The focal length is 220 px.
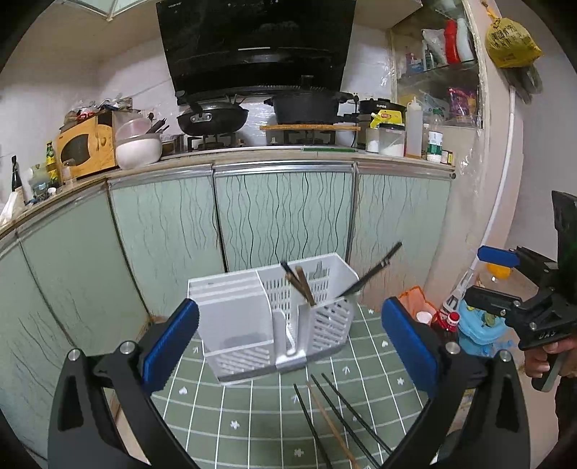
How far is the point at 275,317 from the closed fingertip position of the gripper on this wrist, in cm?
16.1

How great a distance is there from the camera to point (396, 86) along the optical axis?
0.952 metres

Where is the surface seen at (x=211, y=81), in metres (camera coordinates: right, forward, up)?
(-0.394, 0.868, 0.810)

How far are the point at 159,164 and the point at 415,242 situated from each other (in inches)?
38.53

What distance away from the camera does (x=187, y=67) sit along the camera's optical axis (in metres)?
0.761

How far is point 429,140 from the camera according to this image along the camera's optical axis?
67.2 cm

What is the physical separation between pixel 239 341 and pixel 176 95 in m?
0.669

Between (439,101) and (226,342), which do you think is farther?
(439,101)

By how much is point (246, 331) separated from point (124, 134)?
76.8 centimetres

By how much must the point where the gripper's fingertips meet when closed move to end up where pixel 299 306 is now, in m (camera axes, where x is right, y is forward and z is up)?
(0.015, 0.153, -0.053)

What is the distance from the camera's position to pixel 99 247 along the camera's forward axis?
58.2 cm

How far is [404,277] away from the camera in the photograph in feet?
2.780

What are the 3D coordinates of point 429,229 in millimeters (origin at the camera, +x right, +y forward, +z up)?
(565, 759, 42)

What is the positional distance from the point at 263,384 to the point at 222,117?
0.863 metres

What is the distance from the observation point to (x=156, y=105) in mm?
958

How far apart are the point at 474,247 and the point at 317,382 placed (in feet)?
2.463

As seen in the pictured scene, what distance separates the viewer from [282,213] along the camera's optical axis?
0.709 m

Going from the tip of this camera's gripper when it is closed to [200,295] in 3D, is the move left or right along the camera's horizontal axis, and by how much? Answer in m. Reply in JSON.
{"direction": "left", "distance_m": 0.115}

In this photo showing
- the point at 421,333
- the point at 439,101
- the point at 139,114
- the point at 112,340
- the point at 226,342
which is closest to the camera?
the point at 421,333

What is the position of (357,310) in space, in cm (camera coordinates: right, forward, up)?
(16.3, 48.5, -16.6)

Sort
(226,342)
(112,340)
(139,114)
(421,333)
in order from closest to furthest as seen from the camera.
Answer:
(421,333), (226,342), (112,340), (139,114)

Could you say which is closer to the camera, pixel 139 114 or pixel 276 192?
pixel 276 192

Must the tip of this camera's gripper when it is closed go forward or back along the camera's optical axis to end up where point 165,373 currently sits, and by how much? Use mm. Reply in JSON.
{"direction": "back", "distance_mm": 65}

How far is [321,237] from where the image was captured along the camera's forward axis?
75.4 cm

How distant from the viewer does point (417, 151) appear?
693mm

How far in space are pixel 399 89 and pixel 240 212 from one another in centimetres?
114.6
